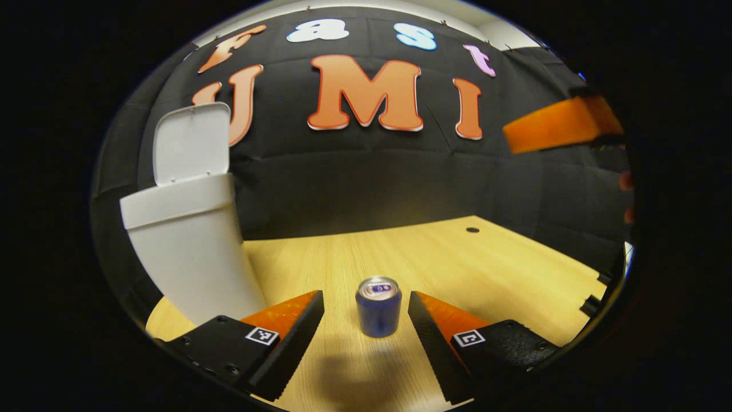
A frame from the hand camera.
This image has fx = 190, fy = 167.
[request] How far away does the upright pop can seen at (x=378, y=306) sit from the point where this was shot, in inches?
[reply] Approx. 7.5 inches.
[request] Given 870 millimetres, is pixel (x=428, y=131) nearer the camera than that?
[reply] Yes.
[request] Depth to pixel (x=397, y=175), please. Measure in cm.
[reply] Approx. 61.0 centimetres.
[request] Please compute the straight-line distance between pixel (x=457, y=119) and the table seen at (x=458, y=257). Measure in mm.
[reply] Approx. 557 millimetres.
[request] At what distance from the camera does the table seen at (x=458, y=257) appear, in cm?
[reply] Approx. 45.0 centimetres.
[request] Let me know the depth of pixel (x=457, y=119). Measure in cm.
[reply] Approx. 55.3 centimetres.
